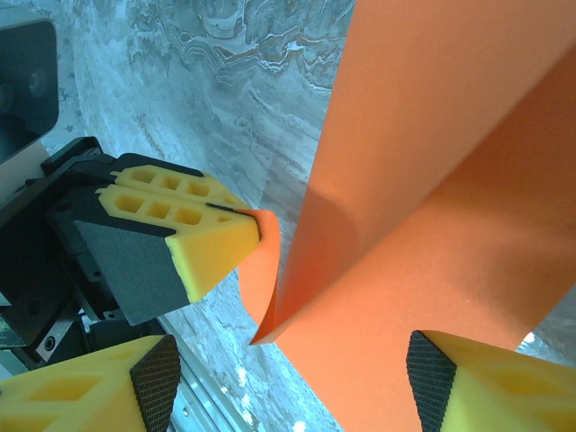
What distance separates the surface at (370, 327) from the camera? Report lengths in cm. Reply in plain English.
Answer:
The z-distance from the camera to the surface at (370, 327) is 14.3 cm.
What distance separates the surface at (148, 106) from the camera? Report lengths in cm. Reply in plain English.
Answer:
The z-distance from the camera to the surface at (148, 106) is 30.5 cm.
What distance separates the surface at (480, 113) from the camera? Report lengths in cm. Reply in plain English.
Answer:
The z-distance from the camera to the surface at (480, 113) is 9.4 cm.
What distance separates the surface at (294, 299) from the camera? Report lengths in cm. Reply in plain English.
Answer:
The z-distance from the camera to the surface at (294, 299) is 18.2 cm.
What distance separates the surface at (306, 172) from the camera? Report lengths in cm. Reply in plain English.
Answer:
The z-distance from the camera to the surface at (306, 172) is 15.5 cm.
